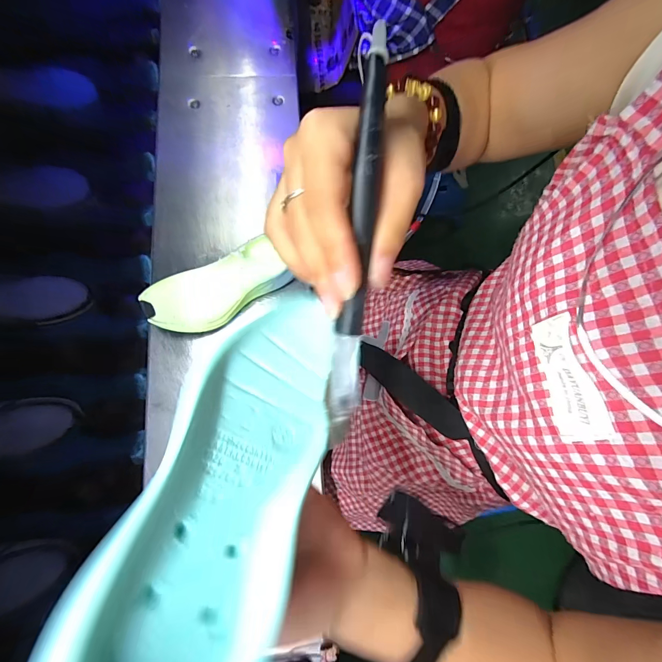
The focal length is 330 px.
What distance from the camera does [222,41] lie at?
61.3 centimetres

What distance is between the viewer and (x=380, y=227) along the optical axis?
0.156 m

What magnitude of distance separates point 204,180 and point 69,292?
0.277 meters

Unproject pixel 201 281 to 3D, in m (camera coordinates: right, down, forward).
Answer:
(-0.181, -0.069, 0.468)

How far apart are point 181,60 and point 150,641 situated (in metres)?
0.776

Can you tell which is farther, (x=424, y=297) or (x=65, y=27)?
(x=65, y=27)

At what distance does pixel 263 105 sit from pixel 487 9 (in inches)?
15.34

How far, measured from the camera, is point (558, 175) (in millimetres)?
212

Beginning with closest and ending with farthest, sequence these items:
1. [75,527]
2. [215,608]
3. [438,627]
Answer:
[215,608]
[438,627]
[75,527]

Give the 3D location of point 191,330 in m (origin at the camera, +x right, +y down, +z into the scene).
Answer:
(-0.193, -0.001, 0.462)

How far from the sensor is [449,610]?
0.739 feet

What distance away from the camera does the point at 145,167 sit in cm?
61.1

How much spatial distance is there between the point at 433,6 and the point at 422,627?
0.784m

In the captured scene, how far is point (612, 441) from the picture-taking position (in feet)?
0.525

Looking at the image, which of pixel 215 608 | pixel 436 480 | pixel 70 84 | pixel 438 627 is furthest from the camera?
pixel 70 84

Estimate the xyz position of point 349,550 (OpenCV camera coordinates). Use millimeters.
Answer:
(12, 142, 217)

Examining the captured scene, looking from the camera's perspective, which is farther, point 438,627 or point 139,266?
point 139,266

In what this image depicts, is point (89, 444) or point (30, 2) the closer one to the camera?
point (89, 444)

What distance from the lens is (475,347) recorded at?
28.1 centimetres

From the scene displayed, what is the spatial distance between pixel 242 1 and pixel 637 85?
2.503 feet

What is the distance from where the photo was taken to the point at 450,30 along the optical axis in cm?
54.8

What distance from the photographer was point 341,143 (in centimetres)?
14.3

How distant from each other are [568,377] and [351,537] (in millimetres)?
166
